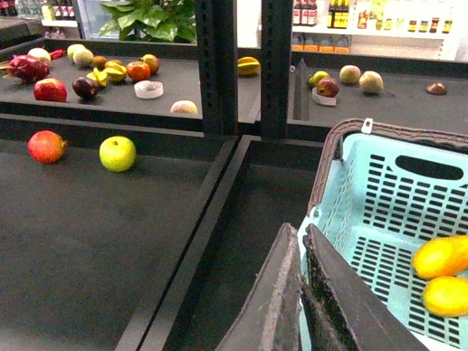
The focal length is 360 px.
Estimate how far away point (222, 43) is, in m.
0.823
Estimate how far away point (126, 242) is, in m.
0.682
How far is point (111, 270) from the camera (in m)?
0.627
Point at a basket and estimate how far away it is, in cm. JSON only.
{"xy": [392, 194], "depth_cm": 65.1}
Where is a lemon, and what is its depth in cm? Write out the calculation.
Position in the image: (450, 296)
Endpoints: (450, 277), (450, 317)
Size in pixels = 317 - 277 = 40 px
Real size ≈ 5.6 cm
Depth = focal length · real size / size in pixels = 360 · 5.6 / 40 = 50.4 cm
